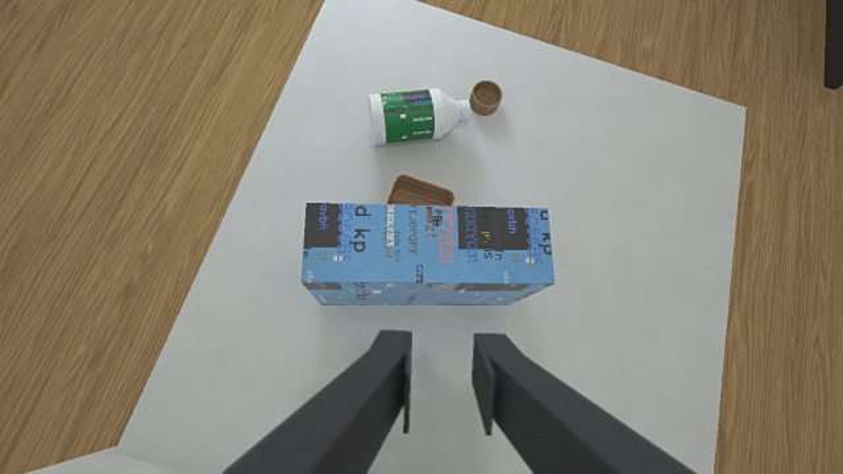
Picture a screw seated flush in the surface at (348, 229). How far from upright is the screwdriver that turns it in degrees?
0
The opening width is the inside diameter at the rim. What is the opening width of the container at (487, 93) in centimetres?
4.1
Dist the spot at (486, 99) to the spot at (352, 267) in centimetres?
38.3
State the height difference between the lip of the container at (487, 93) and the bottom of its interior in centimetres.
1.9
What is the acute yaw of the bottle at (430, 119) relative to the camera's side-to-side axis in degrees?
10
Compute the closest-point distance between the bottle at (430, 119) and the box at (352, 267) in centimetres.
13.8
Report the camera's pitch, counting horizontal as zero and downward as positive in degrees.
73
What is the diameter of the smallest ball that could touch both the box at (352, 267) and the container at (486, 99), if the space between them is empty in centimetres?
20.6
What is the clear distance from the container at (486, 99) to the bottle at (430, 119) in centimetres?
1.9
